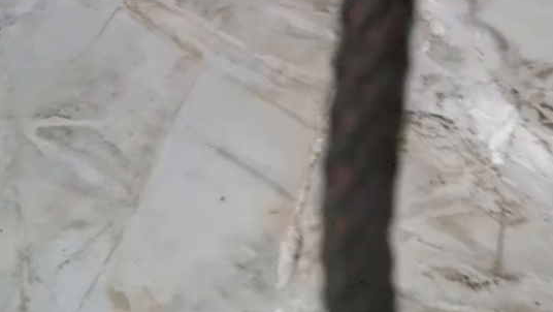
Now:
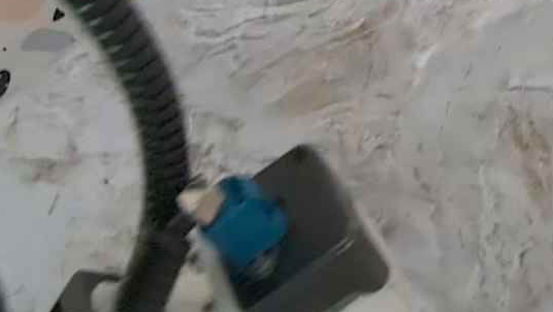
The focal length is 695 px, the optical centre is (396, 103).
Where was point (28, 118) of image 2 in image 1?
out of view
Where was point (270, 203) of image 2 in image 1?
moved
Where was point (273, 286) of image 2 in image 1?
moved
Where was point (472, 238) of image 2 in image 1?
out of view
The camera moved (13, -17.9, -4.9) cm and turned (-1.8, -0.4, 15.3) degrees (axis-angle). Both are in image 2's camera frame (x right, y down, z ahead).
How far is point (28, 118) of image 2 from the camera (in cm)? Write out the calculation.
Same point in image 1: out of view, so can't triangulate
Estimated depth ≈ 57.5 cm
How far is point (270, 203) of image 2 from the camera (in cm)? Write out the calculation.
Same point in image 1: it moved, so can't triangulate
Estimated depth ≈ 15.6 cm
